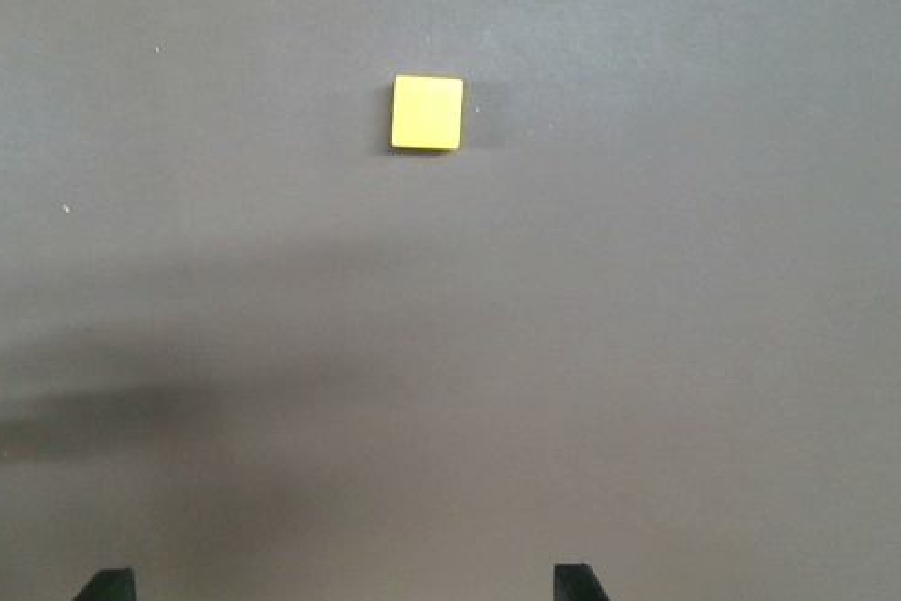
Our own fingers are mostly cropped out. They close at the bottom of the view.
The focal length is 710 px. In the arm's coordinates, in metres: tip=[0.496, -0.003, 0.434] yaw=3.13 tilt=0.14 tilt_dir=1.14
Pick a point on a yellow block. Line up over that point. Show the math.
Yellow block: pixel (427, 101)
Spot straight below the gripper: (404, 262)
Offset right in the image ≈ 0.020 m
Offset up in the image ≈ 0.127 m
Image right, in the arm's axes = (cos(yaw), sin(yaw)) = (cos(3.13), sin(3.13)) = (-1.000, 0.012)
Image up, in the arm's axes = (-sin(yaw), cos(yaw)) = (-0.012, -1.000)
Move = offset right * image right + offset up * image up = 0.020 * (-1.000, 0.012) + 0.127 * (-0.012, -1.000) = (-0.022, -0.127) m
Goal = tip + move = (0.496, -0.003) + (-0.022, -0.127) = (0.474, -0.130) m
Length of the move = sqrt((-0.022)^2 + (-0.127)^2) = 0.129 m
Lined up already (within 0.02 m)? 0.129 >= 0.02, so no
